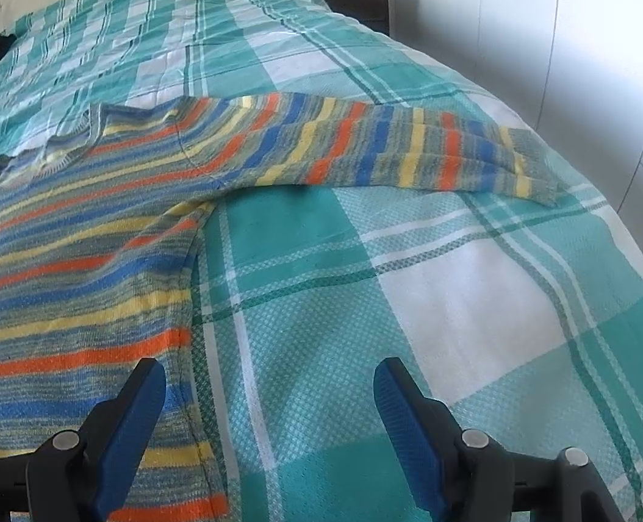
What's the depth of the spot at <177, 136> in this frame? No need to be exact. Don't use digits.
thirty centimetres

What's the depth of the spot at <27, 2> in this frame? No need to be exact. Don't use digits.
ninety-six centimetres

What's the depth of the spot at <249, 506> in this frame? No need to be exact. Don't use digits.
twelve centimetres

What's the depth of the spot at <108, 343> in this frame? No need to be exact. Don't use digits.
sixteen centimetres

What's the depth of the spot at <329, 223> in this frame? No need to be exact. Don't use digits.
twenty-two centimetres

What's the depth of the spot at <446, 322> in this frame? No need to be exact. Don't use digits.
seventeen centimetres

